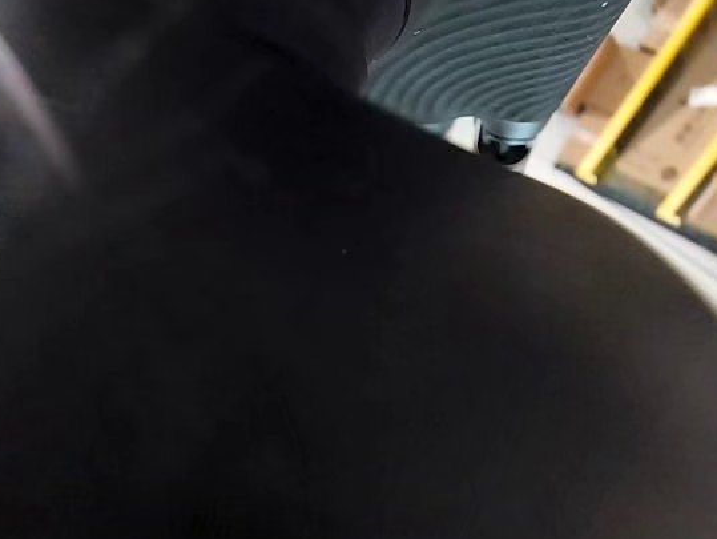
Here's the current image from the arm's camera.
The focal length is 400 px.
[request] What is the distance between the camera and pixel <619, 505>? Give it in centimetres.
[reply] 5.4
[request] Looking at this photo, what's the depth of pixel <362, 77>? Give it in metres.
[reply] 0.074
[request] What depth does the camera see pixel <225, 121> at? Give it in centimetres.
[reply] 4.6
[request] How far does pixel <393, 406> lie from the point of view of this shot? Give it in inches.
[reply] 1.6
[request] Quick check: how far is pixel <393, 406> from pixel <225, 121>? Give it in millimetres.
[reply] 36
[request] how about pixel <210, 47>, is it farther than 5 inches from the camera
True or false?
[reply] false
